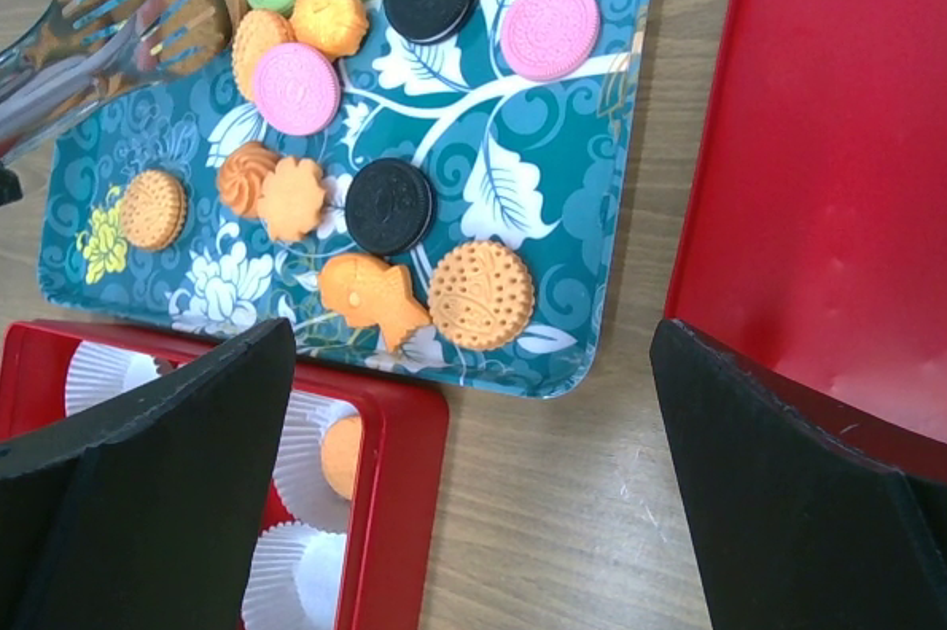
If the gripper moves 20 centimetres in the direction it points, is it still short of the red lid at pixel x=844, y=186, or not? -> No
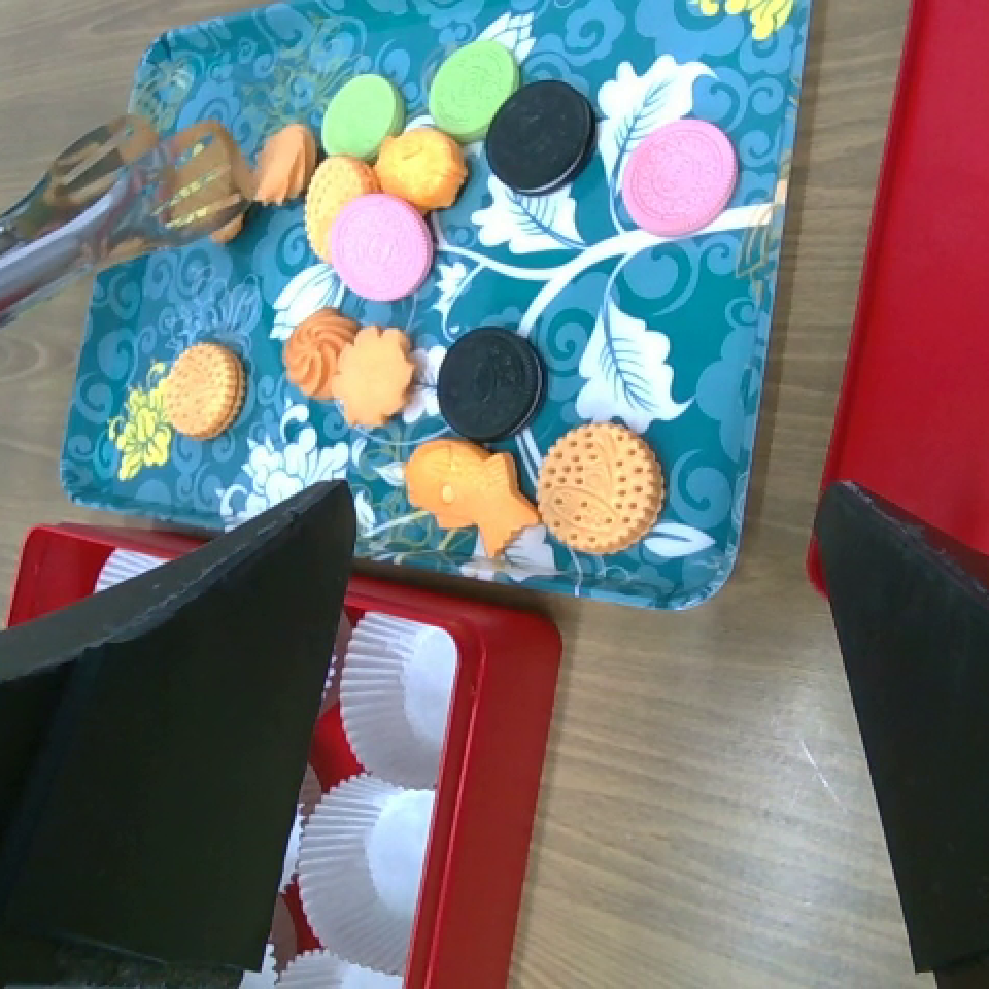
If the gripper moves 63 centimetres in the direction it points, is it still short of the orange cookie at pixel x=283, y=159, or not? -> No
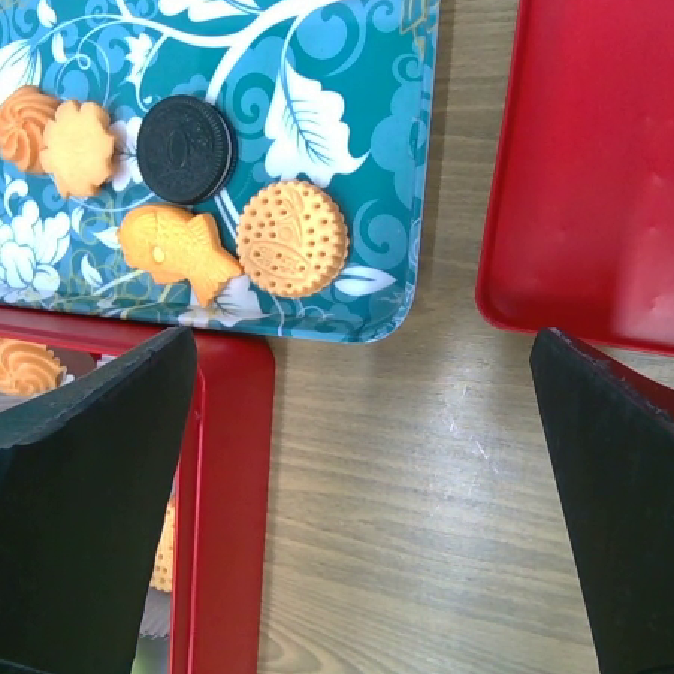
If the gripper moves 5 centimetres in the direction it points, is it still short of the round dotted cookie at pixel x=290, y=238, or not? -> Yes
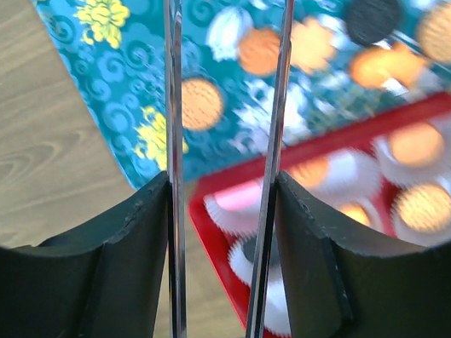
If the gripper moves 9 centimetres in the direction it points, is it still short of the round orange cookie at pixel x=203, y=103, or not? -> Yes
